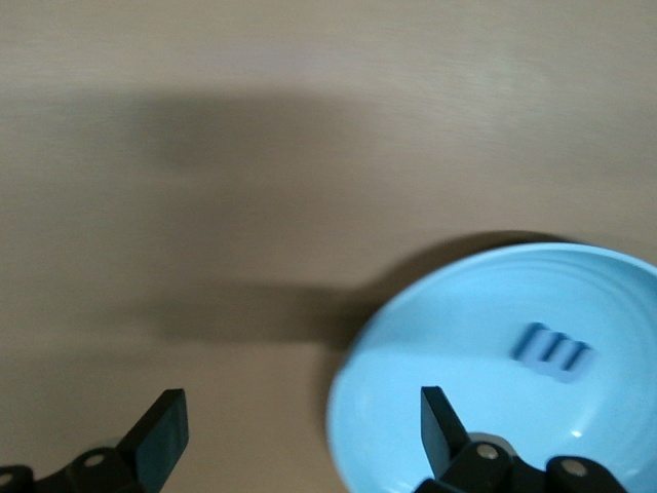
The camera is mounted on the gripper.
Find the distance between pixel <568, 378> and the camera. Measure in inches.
8.3 in
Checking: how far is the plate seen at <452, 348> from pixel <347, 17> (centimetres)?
16.7 cm
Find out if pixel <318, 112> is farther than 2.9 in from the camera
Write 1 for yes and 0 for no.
1
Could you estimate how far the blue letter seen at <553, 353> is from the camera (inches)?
8.1 in
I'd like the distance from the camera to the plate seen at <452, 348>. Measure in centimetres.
21.1 cm
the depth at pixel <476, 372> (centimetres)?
21.5 cm
